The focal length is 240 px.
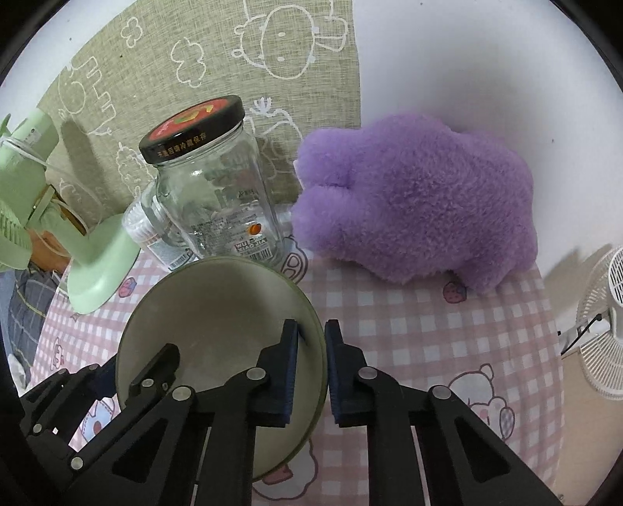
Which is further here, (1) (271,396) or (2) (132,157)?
(2) (132,157)

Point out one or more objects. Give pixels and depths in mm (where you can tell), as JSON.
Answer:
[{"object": "purple plush toy", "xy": [420, 198], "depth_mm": 139}, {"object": "white fan", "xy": [607, 323]}]

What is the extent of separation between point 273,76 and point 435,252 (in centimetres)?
19.1

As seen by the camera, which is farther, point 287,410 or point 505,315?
point 505,315

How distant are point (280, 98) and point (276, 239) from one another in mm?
127

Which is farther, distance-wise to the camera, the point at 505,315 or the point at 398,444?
the point at 505,315

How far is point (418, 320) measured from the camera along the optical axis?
16.8 centimetres

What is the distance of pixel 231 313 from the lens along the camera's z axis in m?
0.16

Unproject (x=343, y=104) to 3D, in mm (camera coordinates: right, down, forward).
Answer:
(29, -139, 170)

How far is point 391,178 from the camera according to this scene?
14.7 centimetres

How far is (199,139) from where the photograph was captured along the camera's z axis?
0.10 m

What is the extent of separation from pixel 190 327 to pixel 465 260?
20.7 centimetres

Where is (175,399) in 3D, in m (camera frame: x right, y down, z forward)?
(-0.045, 0.044, 0.062)

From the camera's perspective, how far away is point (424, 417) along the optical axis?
0.06m

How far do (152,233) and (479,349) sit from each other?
29.1 centimetres

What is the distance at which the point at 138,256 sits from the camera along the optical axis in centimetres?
25.1

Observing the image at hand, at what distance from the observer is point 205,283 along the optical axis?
0.15 m

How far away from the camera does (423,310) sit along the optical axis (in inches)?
6.75
